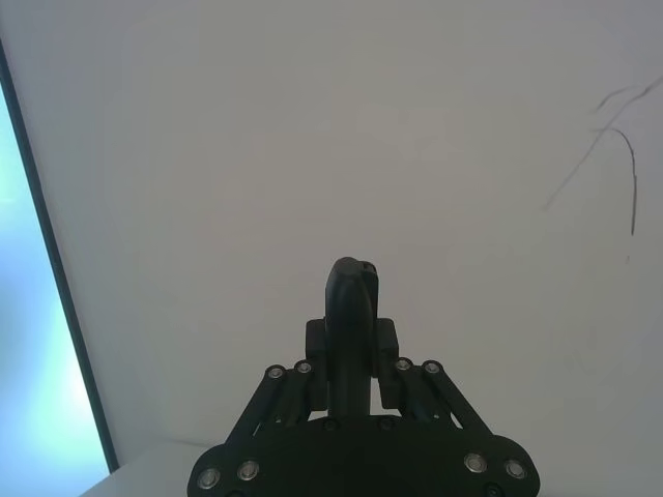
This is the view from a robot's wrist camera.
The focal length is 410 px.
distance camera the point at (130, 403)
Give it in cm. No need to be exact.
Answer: Approx. 60 cm.
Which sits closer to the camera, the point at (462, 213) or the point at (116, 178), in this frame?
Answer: The point at (462, 213).
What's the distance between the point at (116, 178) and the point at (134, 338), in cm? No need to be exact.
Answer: Approx. 22 cm.
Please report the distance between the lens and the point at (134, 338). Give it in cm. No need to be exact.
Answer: Approx. 56 cm.
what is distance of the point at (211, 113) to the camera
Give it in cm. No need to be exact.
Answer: Approx. 44 cm.
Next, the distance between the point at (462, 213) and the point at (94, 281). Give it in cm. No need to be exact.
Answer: Approx. 49 cm.
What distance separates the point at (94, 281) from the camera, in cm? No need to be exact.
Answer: Approx. 56 cm.
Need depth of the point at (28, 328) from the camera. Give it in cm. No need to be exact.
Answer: Approx. 61 cm.
